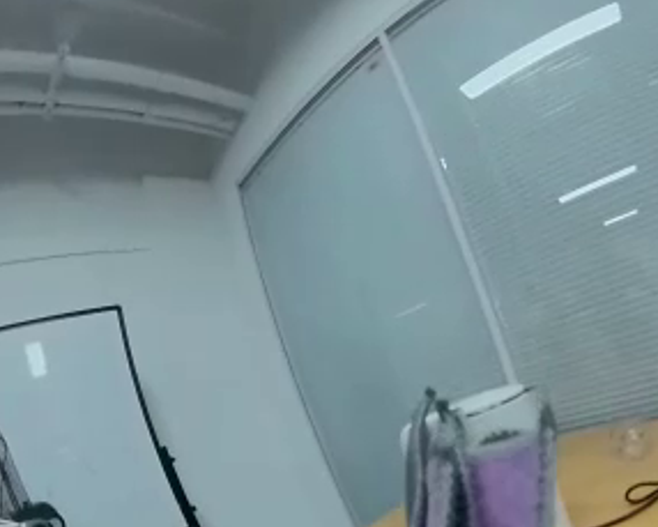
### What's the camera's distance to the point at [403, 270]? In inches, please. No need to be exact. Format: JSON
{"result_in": 49}

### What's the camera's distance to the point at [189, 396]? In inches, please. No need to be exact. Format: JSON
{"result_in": 61}

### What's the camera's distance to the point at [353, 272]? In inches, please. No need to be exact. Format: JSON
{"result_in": 56}

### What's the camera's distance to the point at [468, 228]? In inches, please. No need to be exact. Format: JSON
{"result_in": 42}

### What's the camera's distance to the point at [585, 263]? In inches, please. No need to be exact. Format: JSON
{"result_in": 30}

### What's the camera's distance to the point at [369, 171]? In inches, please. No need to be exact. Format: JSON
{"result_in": 55}

